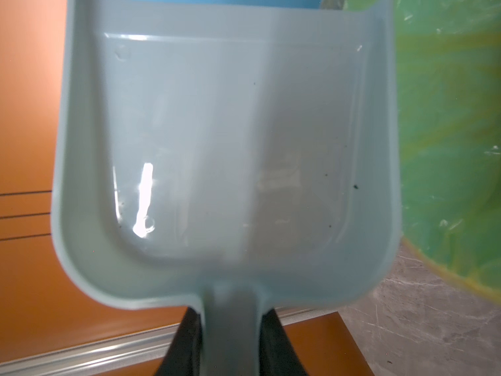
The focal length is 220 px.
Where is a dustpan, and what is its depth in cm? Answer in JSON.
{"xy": [222, 133], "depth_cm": 10.1}
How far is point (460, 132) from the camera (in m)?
0.155
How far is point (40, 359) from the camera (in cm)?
47.9
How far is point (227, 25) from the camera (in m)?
0.099
